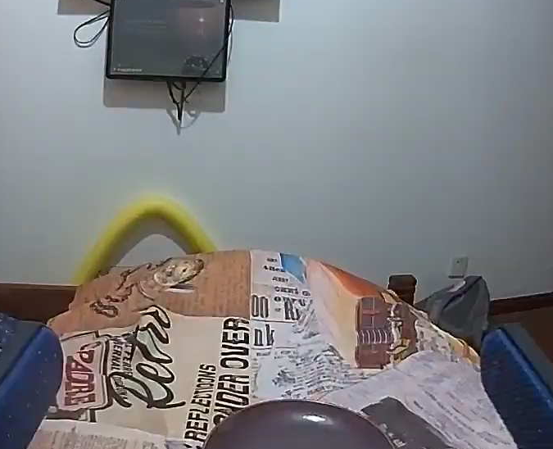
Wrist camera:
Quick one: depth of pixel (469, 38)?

Pixel (469, 38) sits about 1.8 m away.

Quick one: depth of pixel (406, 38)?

Pixel (406, 38) sits about 1.8 m away.

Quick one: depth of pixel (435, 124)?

Pixel (435, 124) sits about 1.9 m away.

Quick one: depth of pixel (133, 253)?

Pixel (133, 253) sits about 1.7 m away.

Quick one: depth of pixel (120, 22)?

Pixel (120, 22) sits about 1.5 m away.

